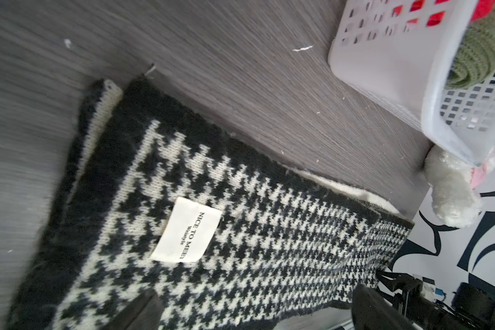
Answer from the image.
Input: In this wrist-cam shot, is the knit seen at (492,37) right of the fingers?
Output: yes
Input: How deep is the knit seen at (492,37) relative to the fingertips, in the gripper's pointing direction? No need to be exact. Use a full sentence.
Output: The forward distance from the fingertips along the gripper's axis to the knit seen at (492,37) is 23 cm.
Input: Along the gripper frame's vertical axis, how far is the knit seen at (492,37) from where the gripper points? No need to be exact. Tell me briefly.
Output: Move the gripper 12 cm up.
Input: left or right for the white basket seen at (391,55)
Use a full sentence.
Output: With respect to the fingers, the white basket seen at (391,55) is located on the right.
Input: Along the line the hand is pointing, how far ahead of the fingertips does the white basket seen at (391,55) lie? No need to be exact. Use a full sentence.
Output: The axial distance from the jaws to the white basket seen at (391,55) is 10 cm.
